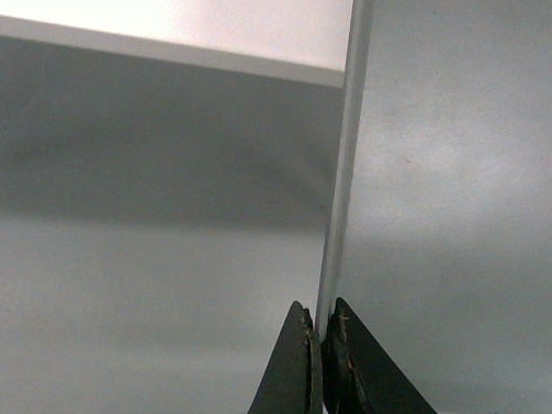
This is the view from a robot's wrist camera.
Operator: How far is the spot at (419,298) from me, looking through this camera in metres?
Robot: 0.112m
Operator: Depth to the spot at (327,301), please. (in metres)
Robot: 0.101m
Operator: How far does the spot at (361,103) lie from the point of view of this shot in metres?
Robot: 0.117m
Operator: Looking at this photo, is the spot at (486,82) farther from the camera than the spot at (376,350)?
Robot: Yes
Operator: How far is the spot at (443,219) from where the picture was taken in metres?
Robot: 0.113m
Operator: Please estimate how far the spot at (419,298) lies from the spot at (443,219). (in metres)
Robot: 0.021m
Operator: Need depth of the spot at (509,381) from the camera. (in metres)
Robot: 0.114m
